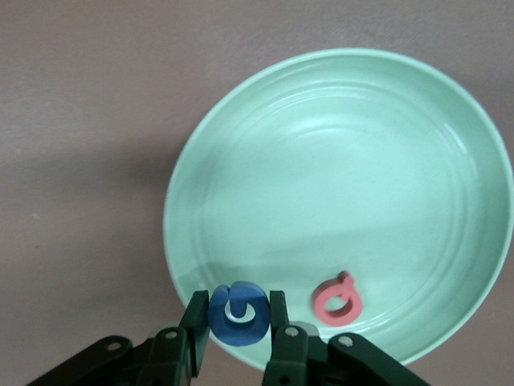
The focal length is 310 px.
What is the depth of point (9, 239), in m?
0.198
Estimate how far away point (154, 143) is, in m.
0.186
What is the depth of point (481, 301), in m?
0.183
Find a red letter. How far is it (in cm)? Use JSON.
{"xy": [338, 295], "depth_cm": 20.4}
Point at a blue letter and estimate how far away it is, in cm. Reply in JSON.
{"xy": [237, 314], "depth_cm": 14.7}
